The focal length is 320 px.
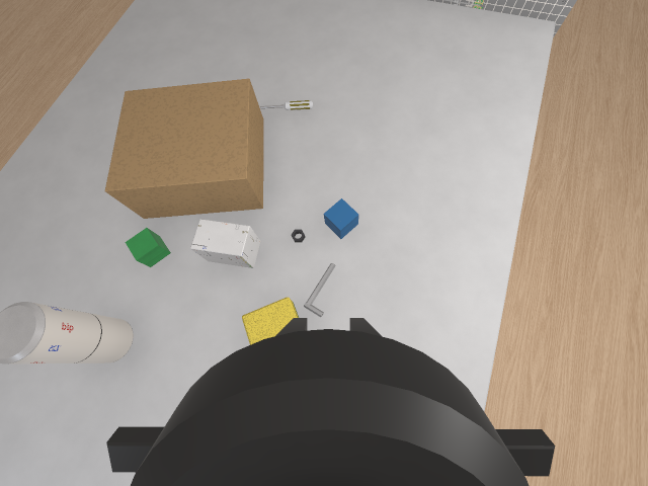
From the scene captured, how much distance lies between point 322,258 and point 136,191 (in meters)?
0.244

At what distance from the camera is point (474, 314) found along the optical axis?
1.269 ft

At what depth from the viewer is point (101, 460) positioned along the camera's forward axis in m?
0.360

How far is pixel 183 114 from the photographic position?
41.9cm

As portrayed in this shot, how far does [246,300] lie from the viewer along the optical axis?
0.412 metres

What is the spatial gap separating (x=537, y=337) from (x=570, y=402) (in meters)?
0.180

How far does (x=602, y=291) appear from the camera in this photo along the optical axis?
98.6 centimetres

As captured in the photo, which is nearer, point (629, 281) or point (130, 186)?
point (130, 186)

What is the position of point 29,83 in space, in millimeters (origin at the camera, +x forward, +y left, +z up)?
(1463, 1336, 724)

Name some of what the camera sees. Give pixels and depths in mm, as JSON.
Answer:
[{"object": "box", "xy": [226, 243], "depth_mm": 382}, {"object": "screwdriver", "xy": [293, 105], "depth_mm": 501}, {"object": "hex key", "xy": [316, 292], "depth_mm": 403}, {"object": "cube", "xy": [341, 218], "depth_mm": 407}, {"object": "nut", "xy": [298, 232], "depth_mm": 434}, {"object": "block", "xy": [148, 247], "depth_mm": 411}]

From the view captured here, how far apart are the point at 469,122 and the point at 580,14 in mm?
1493

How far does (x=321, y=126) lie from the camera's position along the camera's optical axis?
0.498 metres

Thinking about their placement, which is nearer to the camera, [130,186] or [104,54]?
[130,186]

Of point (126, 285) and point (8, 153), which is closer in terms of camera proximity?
point (126, 285)

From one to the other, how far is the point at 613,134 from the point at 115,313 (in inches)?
62.87

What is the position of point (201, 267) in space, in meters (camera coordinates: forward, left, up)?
(0.431, 0.163, -0.033)

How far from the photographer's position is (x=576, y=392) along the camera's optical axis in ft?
2.946

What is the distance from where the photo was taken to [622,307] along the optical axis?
96.6 centimetres
